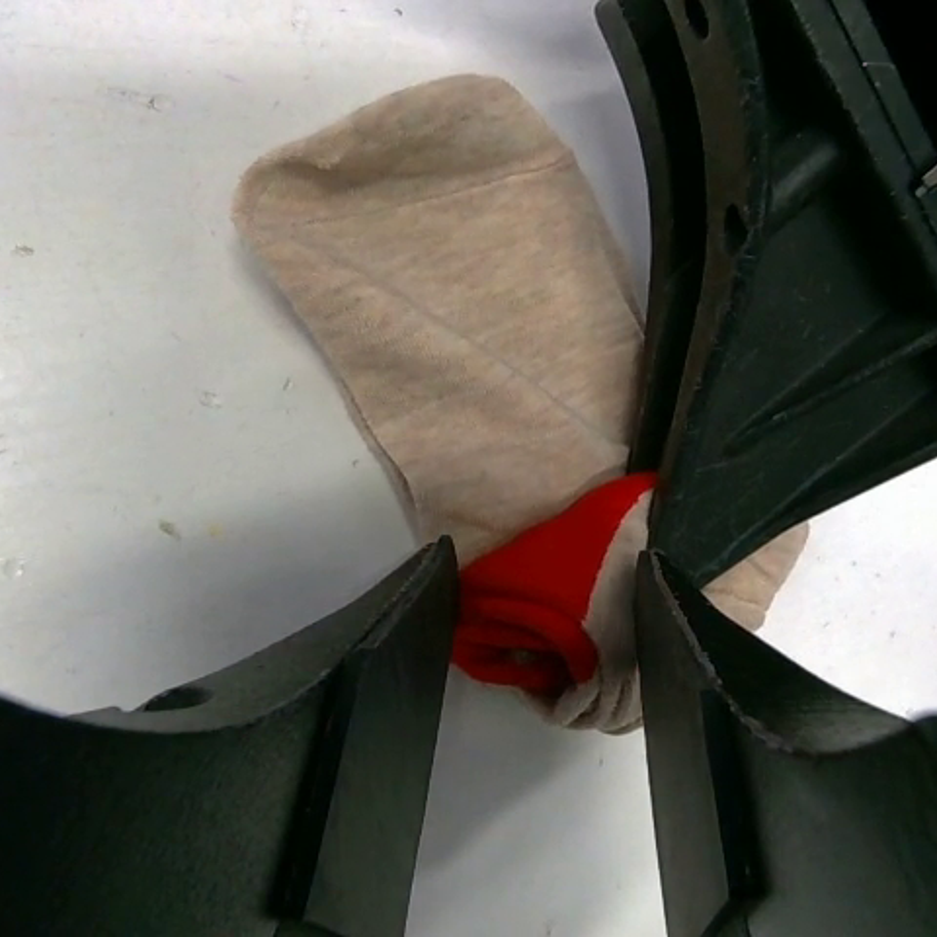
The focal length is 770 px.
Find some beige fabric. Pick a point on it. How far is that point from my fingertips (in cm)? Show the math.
Where the fingertips would meet: at (544, 564), depth ≈ 14.9 cm
Beige fabric: at (432, 235), depth ≈ 16.3 cm
Ahead = object depth - fingertip depth = 16.3 - 14.9 = 1.4 cm
Right of the fingertips ≈ -2.5 cm
Down from the fingertips ≈ -6.9 cm
Total distance = sqrt(ahead^2 + right^2 + down^2) = sqrt(1.4^2 + (-2.5)^2 + (-6.9)^2) = 7.5 cm
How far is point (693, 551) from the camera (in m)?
0.16
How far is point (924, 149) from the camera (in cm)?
11.9
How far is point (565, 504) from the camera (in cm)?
17.2
